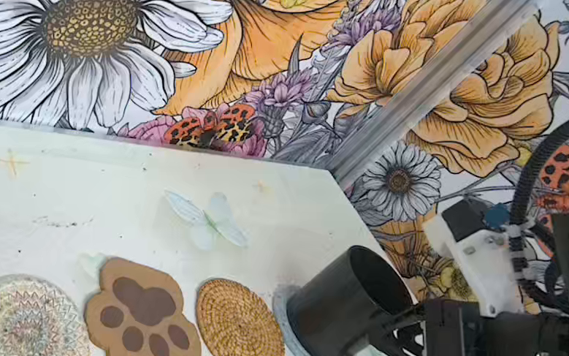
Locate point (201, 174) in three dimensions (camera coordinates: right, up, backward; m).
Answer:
(-0.114, 0.005, -0.668)

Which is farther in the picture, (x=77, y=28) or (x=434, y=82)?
(x=434, y=82)

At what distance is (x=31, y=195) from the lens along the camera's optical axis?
447 mm

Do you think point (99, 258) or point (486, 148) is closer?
point (99, 258)

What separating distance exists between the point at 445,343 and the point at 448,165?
0.459 meters

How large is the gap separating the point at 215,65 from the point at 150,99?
0.092m

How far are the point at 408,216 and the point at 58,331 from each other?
0.654 metres

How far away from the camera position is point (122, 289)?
1.471ft

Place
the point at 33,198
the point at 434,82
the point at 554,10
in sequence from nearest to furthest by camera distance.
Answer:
the point at 33,198 → the point at 554,10 → the point at 434,82

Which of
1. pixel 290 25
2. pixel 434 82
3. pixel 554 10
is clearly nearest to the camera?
pixel 290 25

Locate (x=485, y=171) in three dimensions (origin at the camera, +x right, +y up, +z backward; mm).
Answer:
(268, 11, -848)

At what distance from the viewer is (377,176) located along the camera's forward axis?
0.950m

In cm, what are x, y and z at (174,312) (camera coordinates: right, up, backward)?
(-10.7, -12.3, -47.7)

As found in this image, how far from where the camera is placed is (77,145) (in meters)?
0.539

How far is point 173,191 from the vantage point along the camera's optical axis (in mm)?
604

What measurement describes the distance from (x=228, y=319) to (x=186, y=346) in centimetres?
7.1

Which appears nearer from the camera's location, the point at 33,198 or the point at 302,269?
the point at 33,198

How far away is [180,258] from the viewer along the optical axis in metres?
0.537

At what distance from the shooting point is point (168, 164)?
63.4cm

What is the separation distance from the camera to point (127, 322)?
429 mm

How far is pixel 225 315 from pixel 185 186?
17.2cm

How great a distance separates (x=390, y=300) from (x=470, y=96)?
0.395 meters

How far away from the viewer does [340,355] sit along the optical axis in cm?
57.1
